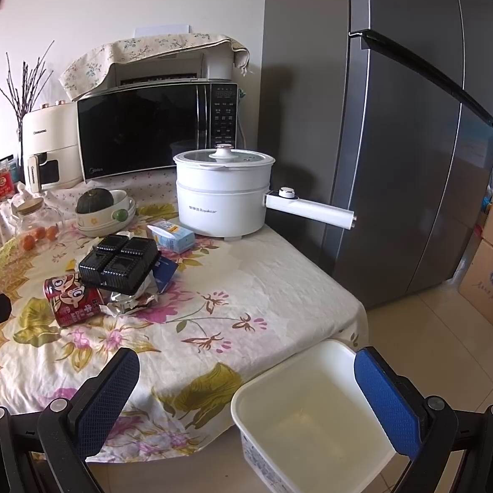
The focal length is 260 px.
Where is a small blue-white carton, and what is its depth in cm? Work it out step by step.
Pixel: (171, 235)
Edge pixels: (165, 249), (174, 224)
Span in the image = √((174 - 165)² + (249 - 224)²) = 27 px
True span ≈ 5.7 cm
Depth = focal length · true span / span in the image = 260 · 5.7 / 27 = 54.9 cm
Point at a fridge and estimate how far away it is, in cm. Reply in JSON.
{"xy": [393, 128], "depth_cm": 43.7}
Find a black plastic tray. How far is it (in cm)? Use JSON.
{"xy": [119, 264], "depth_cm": 34.8}
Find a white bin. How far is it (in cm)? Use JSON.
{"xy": [309, 421], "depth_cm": 50.2}
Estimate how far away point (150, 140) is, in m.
0.593
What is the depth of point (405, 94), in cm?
39.1
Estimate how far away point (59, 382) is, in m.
0.255
